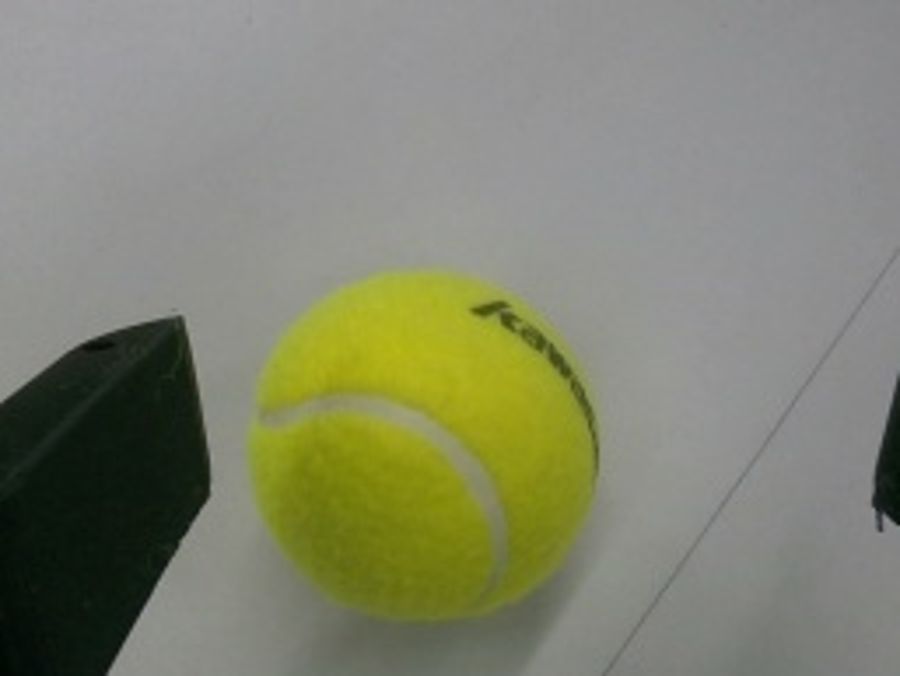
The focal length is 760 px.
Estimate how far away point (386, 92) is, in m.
0.217
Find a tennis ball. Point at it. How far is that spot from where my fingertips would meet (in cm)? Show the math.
Where the fingertips would meet: pixel (527, 387), depth ≈ 10.8 cm
Tennis ball: pixel (425, 422), depth ≈ 11.8 cm
Forward = object depth − fingertip depth = 11.8 − 10.8 = 1.0 cm
Right of the fingertips ≈ -1.5 cm
Down from the fingertips ≈ 0.5 cm
Straight-line distance = √(forward² + right² + down²) = √(1.0² + (-1.5)² + 0.5²) = 1.9 cm
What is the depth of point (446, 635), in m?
0.168
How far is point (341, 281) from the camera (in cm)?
19.5
